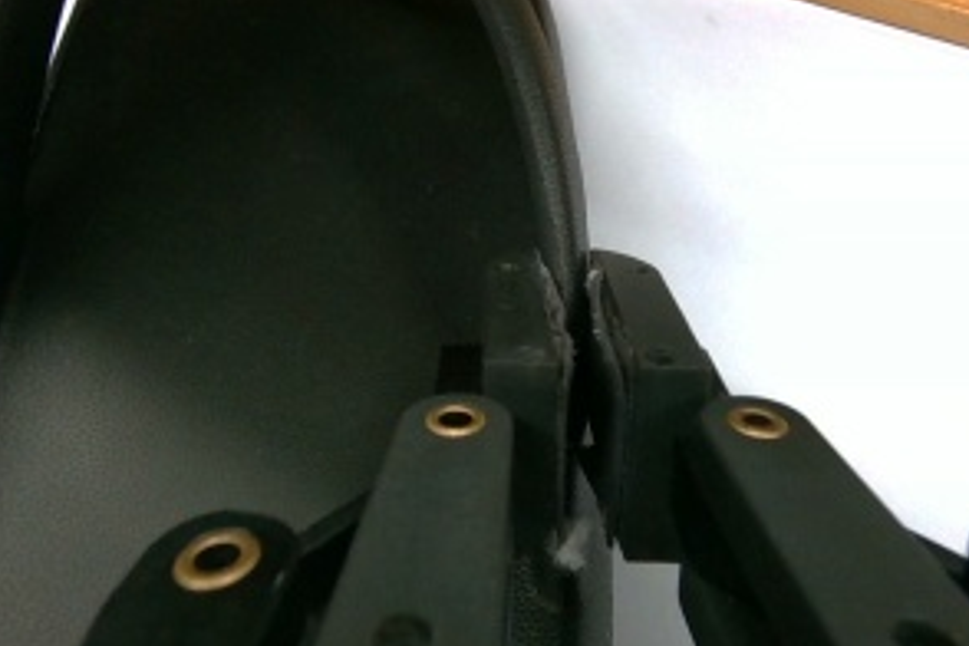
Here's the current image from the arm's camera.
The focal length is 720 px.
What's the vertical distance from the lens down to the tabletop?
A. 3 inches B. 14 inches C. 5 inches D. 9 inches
C
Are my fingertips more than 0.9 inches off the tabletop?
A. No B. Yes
B
